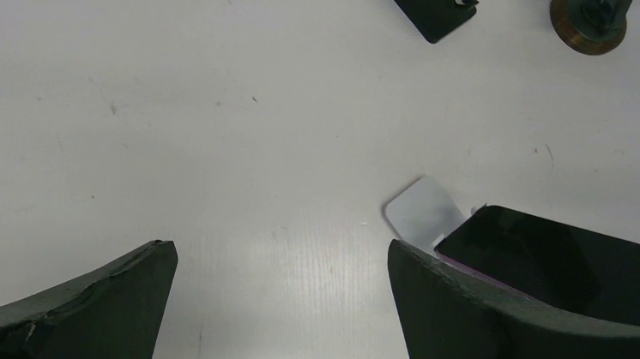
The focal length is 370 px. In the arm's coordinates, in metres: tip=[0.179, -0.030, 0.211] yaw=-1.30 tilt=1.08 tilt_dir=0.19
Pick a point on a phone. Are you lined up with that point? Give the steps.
Phone: pixel (572, 266)
Spot straight below the gripper: (253, 264)
Gap right in the image ≈ 0.200 m
Gap up in the image ≈ -0.006 m
Image right, in the arm's axes = (cos(yaw), sin(yaw)) = (cos(-1.30), sin(-1.30)) = (0.267, -0.964)
Image up, in the arm's axes = (-sin(yaw), cos(yaw)) = (0.964, 0.267)
Move = gap right × image right + gap up × image up = 0.200 × (0.267, -0.964) + (-0.006) × (0.964, 0.267) = (0.048, -0.194) m
Goal = tip + move = (0.179, -0.030) + (0.048, -0.194) = (0.227, -0.224) m
Distance to move = √(0.048² + (-0.194)²) = 0.200 m
Lined up (within 0.02 m)? 0.200 ≥ 0.02, so no
